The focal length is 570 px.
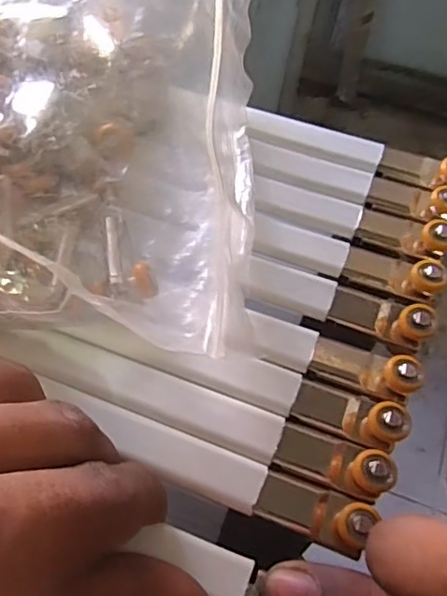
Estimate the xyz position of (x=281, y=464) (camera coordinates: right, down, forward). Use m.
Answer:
(0.017, 0.053, 0.176)

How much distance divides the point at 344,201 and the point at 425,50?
162.6 centimetres

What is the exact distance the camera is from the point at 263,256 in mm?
215

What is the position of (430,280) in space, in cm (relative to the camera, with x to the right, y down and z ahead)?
(7.1, -0.4, 20.8)

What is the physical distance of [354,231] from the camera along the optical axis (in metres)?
0.23

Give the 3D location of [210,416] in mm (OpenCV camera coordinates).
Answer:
(-5, 40, 181)

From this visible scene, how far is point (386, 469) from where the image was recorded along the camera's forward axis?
0.17 meters

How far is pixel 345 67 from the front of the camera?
5.653 feet

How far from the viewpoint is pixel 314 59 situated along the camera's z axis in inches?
70.28

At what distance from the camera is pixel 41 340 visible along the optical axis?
0.19 metres

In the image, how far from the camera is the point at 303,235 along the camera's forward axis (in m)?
0.22

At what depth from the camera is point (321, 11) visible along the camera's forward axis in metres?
1.70

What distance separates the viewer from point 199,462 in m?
0.17
